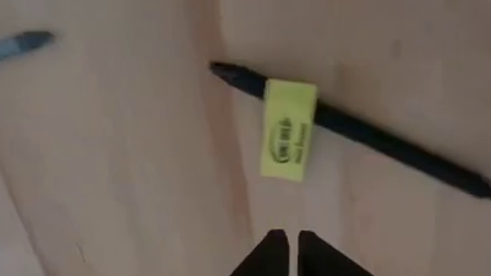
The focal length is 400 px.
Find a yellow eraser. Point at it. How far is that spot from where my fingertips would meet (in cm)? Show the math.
Where the fingertips would meet: at (297, 254), depth ≈ 11.0 cm
Yellow eraser: at (289, 96), depth ≈ 17.2 cm
Ahead = object depth − fingertip depth = 17.2 − 11.0 = 6.2 cm
Right of the fingertips ≈ 0.2 cm
Down from the fingertips ≈ -5.7 cm
Straight-line distance = √(ahead² + right² + down²) = √(6.2² + 0.2² + (-5.7)²) = 8.4 cm
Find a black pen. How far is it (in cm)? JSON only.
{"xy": [240, 76], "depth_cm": 17.8}
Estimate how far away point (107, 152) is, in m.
0.207
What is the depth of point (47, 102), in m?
0.199
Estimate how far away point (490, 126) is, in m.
0.177
